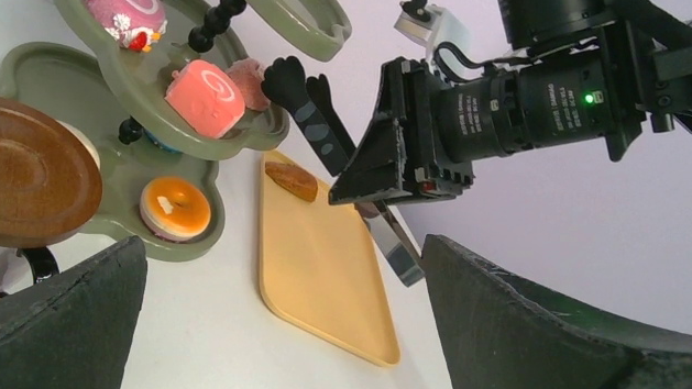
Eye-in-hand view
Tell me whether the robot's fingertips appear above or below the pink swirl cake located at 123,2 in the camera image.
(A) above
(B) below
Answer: (B)
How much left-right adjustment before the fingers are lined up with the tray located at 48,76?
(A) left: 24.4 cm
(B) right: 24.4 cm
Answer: (A)
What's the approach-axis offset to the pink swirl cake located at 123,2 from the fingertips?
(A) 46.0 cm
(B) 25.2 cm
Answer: (B)
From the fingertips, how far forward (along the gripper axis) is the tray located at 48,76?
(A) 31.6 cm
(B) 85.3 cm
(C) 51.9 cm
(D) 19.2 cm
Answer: (A)
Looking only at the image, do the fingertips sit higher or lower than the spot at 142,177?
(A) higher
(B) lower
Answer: (B)
